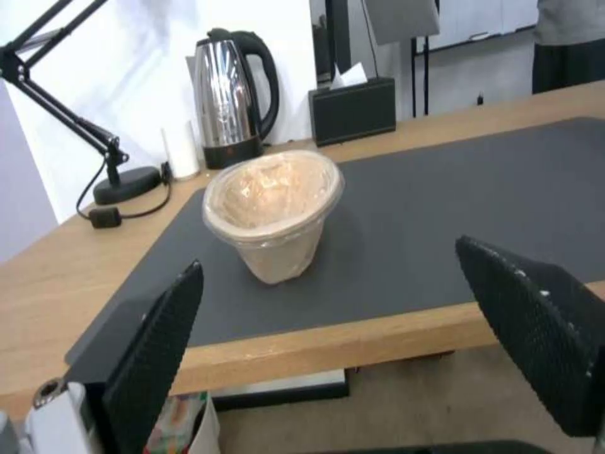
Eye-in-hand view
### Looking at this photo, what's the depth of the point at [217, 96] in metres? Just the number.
0.763

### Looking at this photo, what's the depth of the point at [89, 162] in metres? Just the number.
1.011

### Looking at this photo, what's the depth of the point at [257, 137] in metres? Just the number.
0.808

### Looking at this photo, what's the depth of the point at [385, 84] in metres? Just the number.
0.769

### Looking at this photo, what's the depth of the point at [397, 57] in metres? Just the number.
2.738

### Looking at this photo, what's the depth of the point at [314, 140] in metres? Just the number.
0.848

